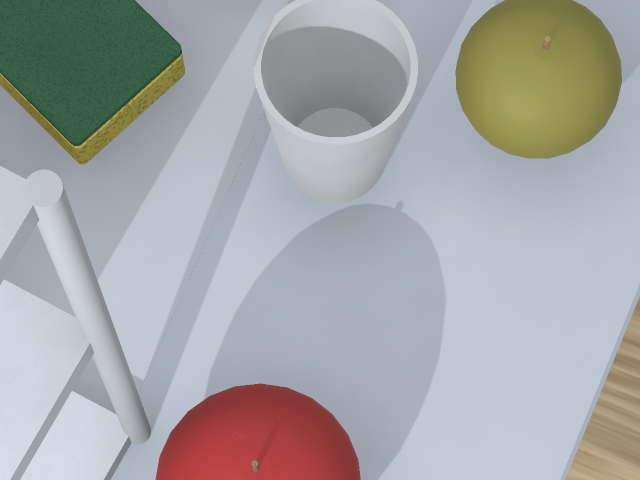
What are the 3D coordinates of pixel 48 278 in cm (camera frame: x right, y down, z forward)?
(-11.7, 1.7, 97.8)

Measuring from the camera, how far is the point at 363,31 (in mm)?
924

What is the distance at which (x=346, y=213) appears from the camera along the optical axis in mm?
987

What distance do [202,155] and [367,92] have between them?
0.263 ft

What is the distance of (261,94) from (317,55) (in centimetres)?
6.4

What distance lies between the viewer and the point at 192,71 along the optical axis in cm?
100.6

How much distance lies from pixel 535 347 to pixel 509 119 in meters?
0.100

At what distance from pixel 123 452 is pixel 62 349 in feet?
0.553

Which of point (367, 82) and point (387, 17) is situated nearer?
point (387, 17)

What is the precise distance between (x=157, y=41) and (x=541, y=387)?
0.222 m

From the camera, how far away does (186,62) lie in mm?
1007

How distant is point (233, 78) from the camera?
1005 millimetres

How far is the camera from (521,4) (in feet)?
3.126

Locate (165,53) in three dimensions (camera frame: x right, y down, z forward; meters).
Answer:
(-0.067, -0.080, 0.975)

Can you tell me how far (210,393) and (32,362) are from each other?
0.185m

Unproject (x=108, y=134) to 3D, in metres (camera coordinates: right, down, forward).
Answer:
(-0.092, -0.046, 0.985)

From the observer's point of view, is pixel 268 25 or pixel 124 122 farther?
pixel 124 122

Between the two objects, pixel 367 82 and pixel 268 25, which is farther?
pixel 367 82

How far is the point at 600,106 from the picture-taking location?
3.112ft

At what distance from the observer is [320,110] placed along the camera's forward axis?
39.22 inches

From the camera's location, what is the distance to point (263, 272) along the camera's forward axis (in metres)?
0.979
